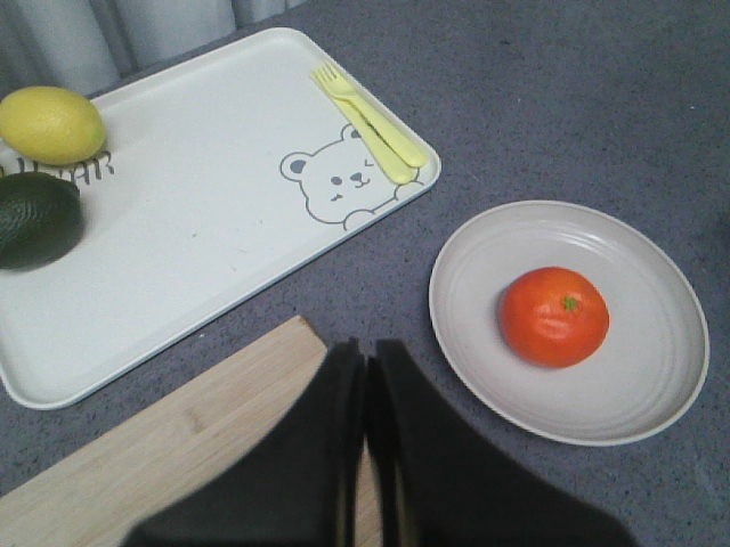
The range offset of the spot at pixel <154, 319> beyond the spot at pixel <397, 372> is 0.309 m.
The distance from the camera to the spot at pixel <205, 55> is 0.568 m.
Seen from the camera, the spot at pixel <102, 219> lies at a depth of 0.464 m.
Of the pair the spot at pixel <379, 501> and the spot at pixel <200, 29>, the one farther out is the spot at pixel <200, 29>.
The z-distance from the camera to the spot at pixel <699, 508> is 0.361 m.
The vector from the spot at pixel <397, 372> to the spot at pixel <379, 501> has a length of 0.023 m.
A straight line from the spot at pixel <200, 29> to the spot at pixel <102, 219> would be 0.243 m long.
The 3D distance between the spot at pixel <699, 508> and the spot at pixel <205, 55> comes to 0.562 m.
